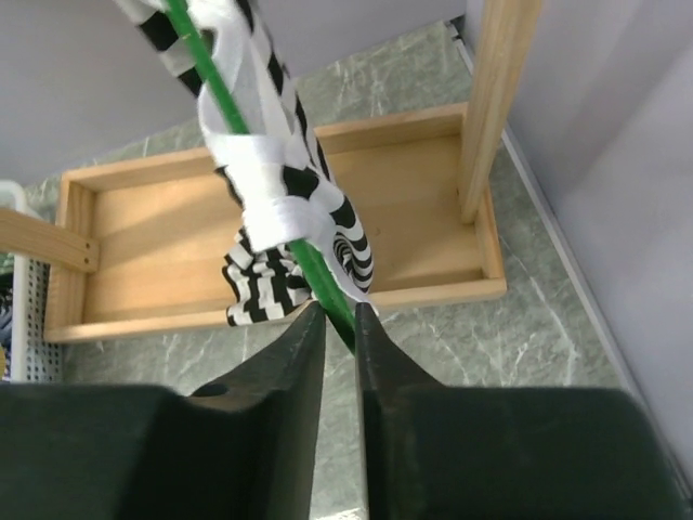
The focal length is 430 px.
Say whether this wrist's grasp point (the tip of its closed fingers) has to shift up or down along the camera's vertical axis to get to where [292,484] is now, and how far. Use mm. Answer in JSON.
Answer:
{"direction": "down", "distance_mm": 24}

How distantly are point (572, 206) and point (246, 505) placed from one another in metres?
0.52

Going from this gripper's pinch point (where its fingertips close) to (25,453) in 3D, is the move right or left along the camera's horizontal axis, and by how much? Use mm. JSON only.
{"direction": "left", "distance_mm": 19}

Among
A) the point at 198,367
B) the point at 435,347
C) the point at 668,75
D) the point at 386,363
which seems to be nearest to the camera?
the point at 386,363

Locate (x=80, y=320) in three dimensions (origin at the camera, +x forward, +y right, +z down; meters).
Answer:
(0.571, -0.371, 0.084)

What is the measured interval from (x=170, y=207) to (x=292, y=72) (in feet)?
0.87

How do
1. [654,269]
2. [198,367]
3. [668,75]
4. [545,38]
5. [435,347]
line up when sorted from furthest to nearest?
[198,367] → [435,347] → [545,38] → [654,269] → [668,75]

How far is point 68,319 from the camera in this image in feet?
1.80

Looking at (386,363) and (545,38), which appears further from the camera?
(545,38)

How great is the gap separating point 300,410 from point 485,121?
312mm

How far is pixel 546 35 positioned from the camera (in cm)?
42.4

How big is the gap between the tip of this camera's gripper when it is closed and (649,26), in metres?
0.31

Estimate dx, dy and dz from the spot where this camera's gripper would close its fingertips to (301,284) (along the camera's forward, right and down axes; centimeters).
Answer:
(32.7, -5.4, 1.1)

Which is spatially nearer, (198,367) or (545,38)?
(545,38)

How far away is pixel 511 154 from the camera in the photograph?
55.1cm

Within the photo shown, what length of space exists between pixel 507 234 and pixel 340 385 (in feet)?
0.90

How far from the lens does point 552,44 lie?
0.42 m

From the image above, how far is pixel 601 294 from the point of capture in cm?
47.8

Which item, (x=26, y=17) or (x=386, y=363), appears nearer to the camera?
(x=386, y=363)

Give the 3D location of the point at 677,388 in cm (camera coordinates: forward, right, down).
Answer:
(40.2, 30.9, 12.5)

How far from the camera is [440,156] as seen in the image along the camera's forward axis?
0.56m

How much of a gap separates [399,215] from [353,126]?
130 mm

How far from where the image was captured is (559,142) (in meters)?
0.47

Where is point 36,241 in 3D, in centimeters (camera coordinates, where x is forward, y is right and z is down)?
(50.3, -38.1, -2.0)

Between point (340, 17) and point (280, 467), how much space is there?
608 mm

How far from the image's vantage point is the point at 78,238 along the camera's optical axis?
1.872 feet

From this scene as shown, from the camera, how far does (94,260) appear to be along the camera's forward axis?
594 millimetres
